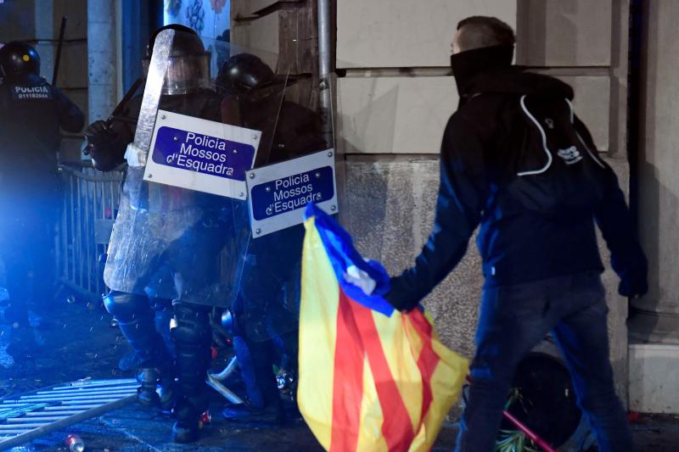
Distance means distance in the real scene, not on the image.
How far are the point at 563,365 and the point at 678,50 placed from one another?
6.84 feet

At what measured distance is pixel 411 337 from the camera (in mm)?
3555

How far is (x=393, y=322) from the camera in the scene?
354cm

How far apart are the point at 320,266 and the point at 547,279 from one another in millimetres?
871

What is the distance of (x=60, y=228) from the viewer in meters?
9.49

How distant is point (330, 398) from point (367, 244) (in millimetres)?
1762

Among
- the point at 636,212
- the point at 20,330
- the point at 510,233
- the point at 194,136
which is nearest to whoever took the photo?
the point at 510,233

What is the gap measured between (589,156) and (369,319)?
1.00 m

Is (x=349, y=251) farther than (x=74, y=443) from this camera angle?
No

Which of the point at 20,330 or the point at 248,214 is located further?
the point at 20,330

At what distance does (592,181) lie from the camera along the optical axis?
3342mm

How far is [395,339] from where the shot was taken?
354 centimetres

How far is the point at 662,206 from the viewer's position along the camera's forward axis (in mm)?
5383

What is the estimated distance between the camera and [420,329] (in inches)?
141

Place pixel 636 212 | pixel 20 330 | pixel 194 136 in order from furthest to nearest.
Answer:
pixel 20 330 → pixel 636 212 → pixel 194 136

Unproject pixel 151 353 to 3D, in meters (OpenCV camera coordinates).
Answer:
(-1.07, 0.72, 5.41)

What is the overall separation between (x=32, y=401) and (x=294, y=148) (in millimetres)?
2184

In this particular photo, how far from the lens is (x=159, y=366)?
5.42 m

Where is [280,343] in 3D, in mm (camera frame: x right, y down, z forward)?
(-339, 678, 5473)

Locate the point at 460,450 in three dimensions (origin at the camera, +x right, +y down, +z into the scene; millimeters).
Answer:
(430, 800, 3387)

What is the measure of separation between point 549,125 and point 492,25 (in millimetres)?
435

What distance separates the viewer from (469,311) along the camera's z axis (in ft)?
16.8

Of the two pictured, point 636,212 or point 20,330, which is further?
point 20,330
